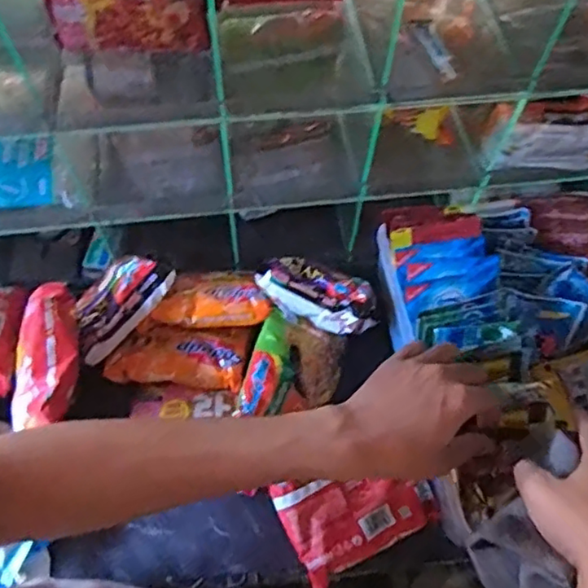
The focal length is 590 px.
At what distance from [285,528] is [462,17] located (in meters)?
0.512

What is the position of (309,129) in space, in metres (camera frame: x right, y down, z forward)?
(0.018, -0.186, 0.653)

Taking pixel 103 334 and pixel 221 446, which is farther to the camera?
pixel 103 334

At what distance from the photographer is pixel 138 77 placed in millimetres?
548

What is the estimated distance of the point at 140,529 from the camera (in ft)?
1.799

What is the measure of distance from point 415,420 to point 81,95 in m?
0.429

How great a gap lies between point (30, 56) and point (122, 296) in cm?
30.2

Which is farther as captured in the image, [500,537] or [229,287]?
[229,287]

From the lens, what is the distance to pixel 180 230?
675 mm

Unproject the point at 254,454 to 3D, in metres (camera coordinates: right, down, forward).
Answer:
(-0.027, 0.109, 0.407)

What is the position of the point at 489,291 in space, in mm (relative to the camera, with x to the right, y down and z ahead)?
(182, -2, 551)

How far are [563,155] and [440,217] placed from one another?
0.419ft

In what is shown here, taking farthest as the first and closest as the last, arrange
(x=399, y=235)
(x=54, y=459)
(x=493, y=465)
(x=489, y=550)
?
1. (x=399, y=235)
2. (x=493, y=465)
3. (x=489, y=550)
4. (x=54, y=459)

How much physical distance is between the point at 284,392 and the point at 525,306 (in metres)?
0.257

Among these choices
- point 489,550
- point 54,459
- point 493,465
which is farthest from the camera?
point 493,465

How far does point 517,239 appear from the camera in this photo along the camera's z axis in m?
0.621

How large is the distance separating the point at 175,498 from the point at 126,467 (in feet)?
0.143

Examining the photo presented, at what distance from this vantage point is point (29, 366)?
0.507 m

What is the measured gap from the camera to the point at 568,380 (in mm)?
601

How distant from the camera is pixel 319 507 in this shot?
20.86 inches

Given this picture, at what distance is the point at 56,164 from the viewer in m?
0.569

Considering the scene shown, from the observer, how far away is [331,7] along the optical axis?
0.556m
